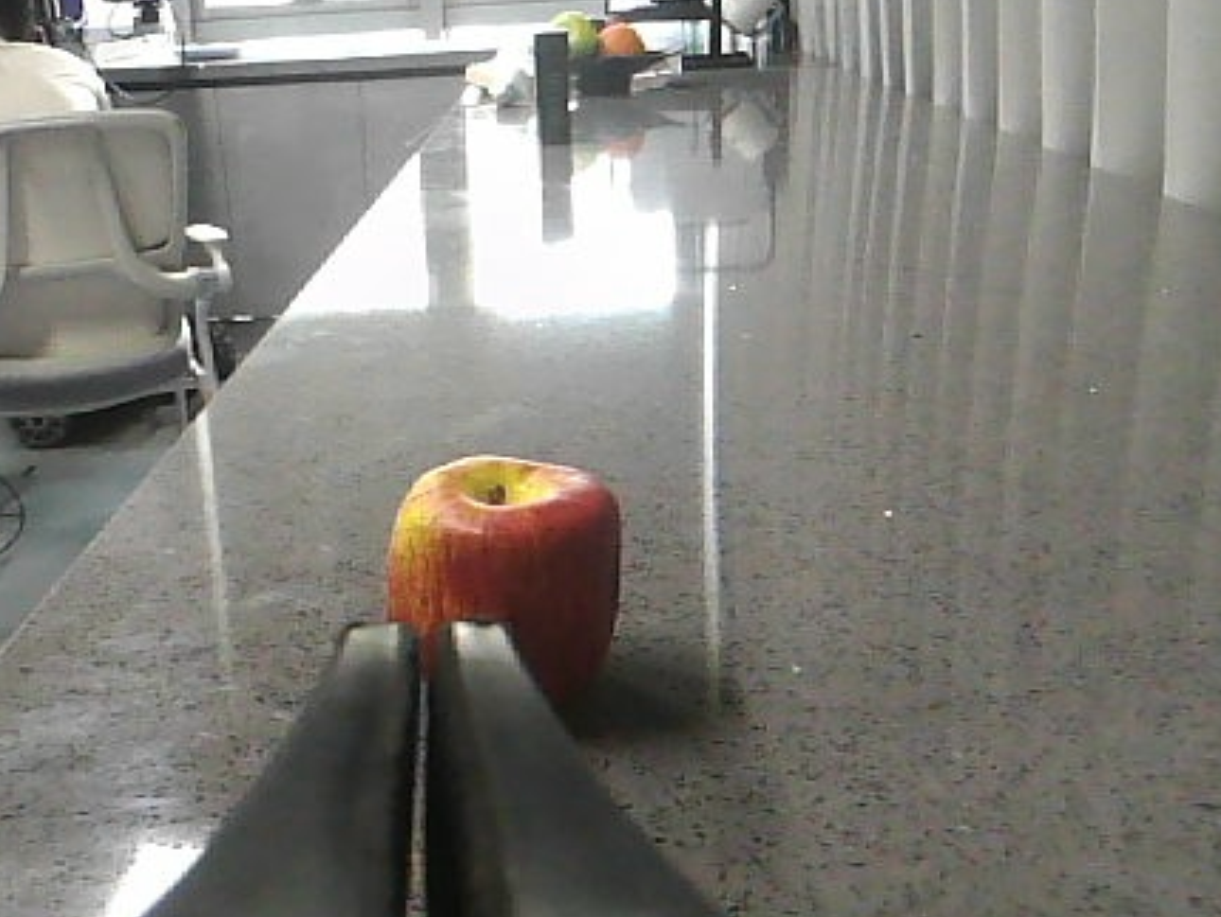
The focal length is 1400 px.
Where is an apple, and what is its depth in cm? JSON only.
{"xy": [504, 574], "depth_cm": 36.9}
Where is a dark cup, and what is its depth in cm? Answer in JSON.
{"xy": [552, 86], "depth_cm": 172.4}
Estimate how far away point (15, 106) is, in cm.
254.0
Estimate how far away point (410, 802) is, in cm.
9.7
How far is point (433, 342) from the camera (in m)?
0.82
